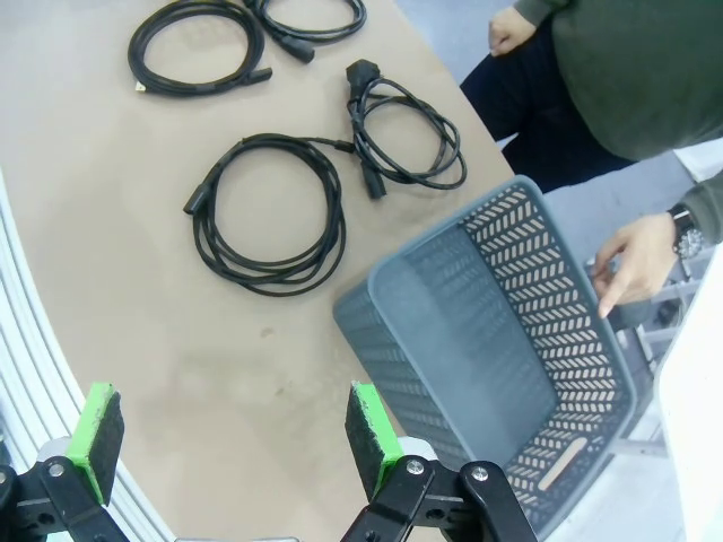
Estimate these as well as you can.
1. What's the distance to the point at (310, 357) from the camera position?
Approximately 40.2 centimeters.
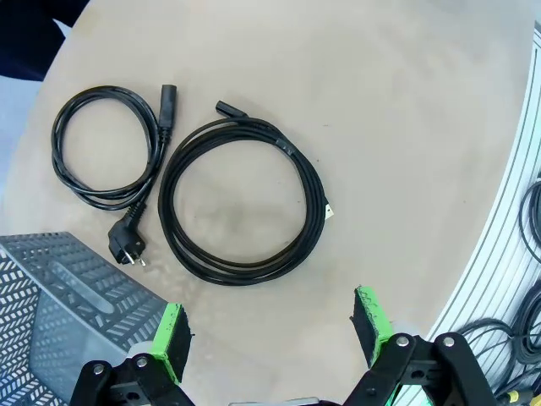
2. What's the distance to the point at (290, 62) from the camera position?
Approximately 29.8 centimeters.
